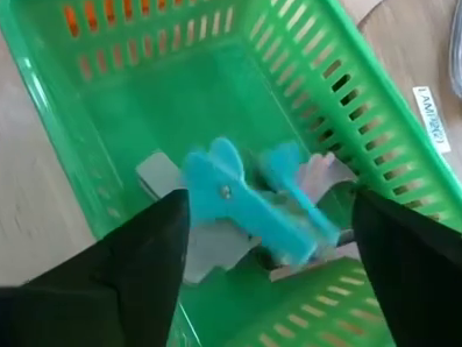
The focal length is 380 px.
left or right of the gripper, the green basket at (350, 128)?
right

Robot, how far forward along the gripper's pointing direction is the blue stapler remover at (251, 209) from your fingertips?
1.1cm

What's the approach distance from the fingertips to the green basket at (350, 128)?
5.5cm

